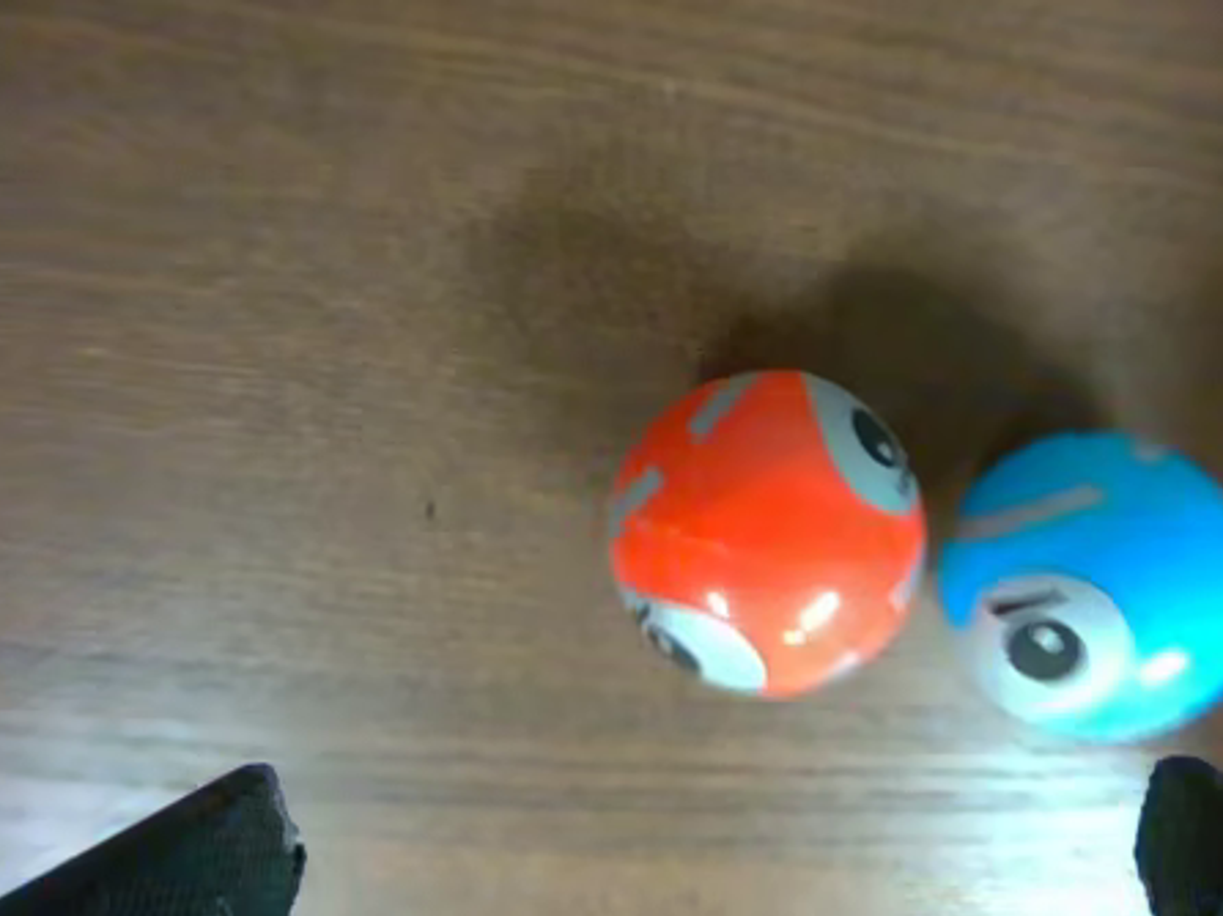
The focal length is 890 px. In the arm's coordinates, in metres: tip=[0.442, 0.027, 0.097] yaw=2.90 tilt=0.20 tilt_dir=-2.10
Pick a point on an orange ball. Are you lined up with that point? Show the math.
Orange ball: pixel (766, 536)
Where the gripper would land: (704, 615)
Gap right in the picture ~ 0.010 m
Gap up in the picture ~ 0.013 m
Picture right, in the arm's axes = (cos(yaw), sin(yaw)) = (cos(2.90), sin(2.90)) = (-0.971, 0.239)
Picture up, in the arm's axes = (-sin(yaw), cos(yaw)) = (-0.239, -0.971)
Move = gap right * picture right + gap up * picture up = 0.010 * (-0.971, 0.239) + 0.013 * (-0.239, -0.971) = (-0.013, -0.010) m
Target = tip + move = (0.442, 0.027) + (-0.013, -0.010) = (0.429, 0.017) m
Distance to move = sqrt((-0.013)**2 + (-0.010)**2) = 0.016 m
Lined up (within 0.02 m)? 0.016 < 0.02, so yes
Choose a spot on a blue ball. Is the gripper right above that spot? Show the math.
Blue ball: pixel (1106, 582)
Where the gripper would land: (704, 615)
Gap right in the picture ~ 0.068 m
Gap up in the picture ~ 0.004 m
Picture right, in the arm's axes = (cos(yaw), sin(yaw)) = (cos(2.90), sin(2.90)) = (-0.971, 0.239)
Picture up, in the arm's axes = (-sin(yaw), cos(yaw)) = (-0.239, -0.971)
Move = gap right * picture right + gap up * picture up = 0.068 * (-0.971, 0.239) + 0.004 * (-0.239, -0.971) = (-0.067, 0.012) m
Target = tip + move = (0.442, 0.027) + (-0.067, 0.012) = (0.375, 0.039) m
Distance to move = sqrt((-0.067)**2 + 0.012**2) = 0.068 m
Lined up (within 0.02 m)? 0.068 >= 0.02, so no
